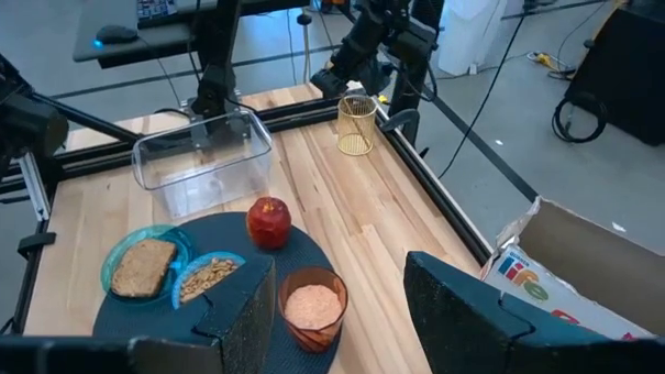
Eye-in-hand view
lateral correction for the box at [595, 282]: right
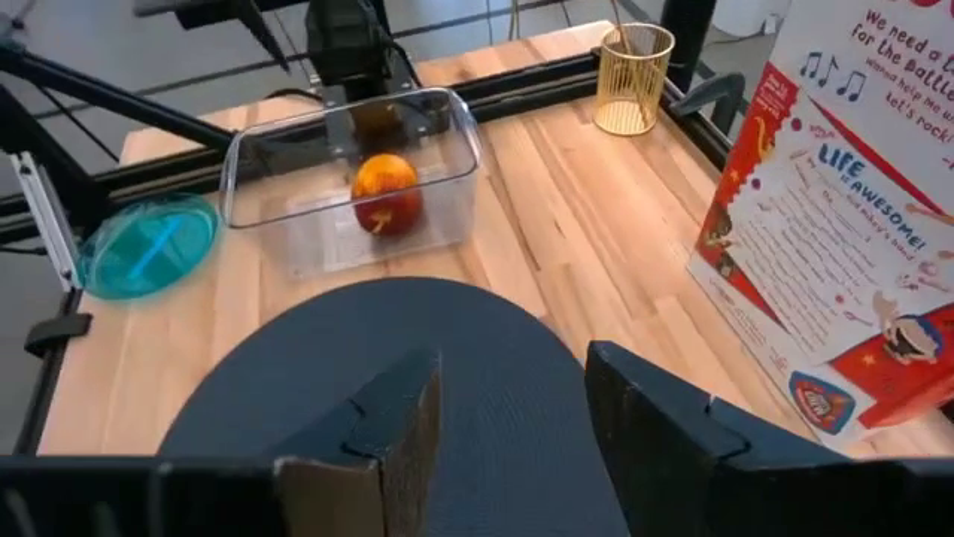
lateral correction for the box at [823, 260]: right
